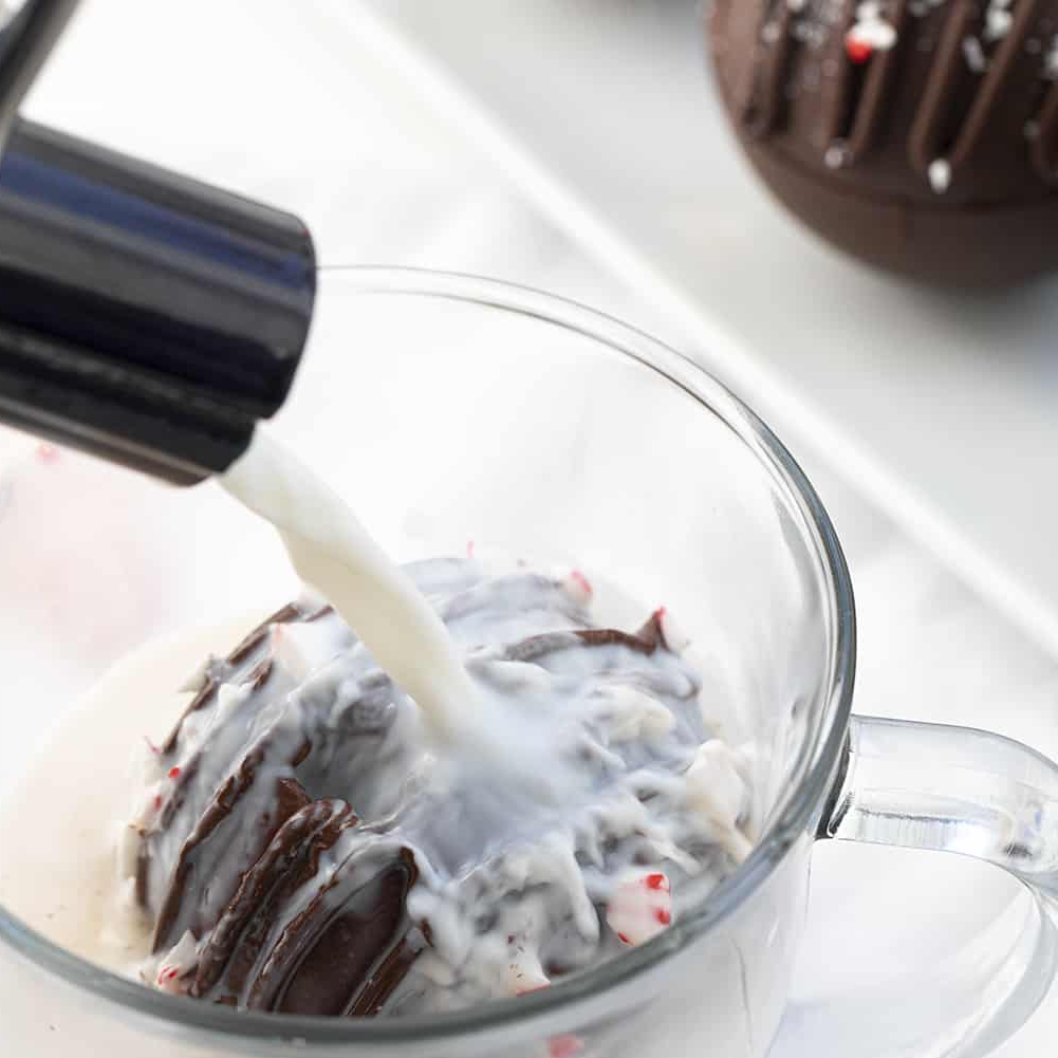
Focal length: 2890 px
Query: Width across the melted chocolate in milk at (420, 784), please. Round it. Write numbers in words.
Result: Six centimetres.
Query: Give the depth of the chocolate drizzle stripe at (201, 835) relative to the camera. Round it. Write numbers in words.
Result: Thirty-one centimetres.
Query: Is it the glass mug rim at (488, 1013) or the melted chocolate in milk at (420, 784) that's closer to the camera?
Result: The glass mug rim.
